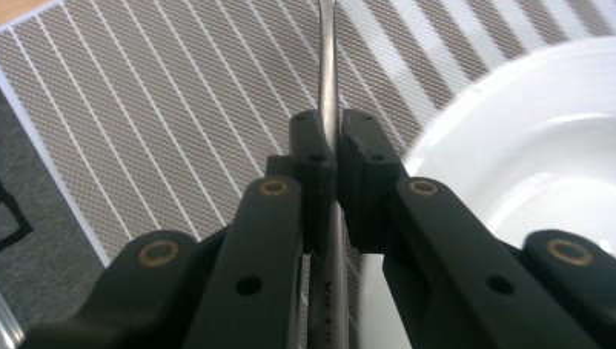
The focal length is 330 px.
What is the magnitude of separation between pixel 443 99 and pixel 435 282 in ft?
0.380

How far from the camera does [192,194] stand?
0.143 m

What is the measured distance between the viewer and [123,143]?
143mm

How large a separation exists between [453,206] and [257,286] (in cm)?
4.5

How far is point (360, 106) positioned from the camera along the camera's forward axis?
5.99 inches

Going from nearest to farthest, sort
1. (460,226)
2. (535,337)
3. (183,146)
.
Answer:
(535,337), (460,226), (183,146)

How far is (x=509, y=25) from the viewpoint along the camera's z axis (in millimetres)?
161

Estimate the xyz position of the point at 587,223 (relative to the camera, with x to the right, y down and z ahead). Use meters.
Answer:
(0.125, 0.022, 0.149)

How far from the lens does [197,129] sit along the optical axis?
14.6 centimetres

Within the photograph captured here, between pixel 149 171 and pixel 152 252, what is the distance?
9.0 centimetres

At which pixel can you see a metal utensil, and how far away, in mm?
[329, 62], 122 mm

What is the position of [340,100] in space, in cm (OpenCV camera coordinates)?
(1.5, -3.4, 15.2)

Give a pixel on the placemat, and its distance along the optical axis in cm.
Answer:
[172, 102], 14.7 cm

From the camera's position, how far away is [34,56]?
0.145m

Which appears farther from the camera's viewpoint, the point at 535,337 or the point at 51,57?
the point at 51,57

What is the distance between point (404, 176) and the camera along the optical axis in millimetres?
85

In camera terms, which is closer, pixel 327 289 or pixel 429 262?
pixel 429 262

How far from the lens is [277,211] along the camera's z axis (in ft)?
0.237

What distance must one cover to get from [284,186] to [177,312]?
0.119 feet
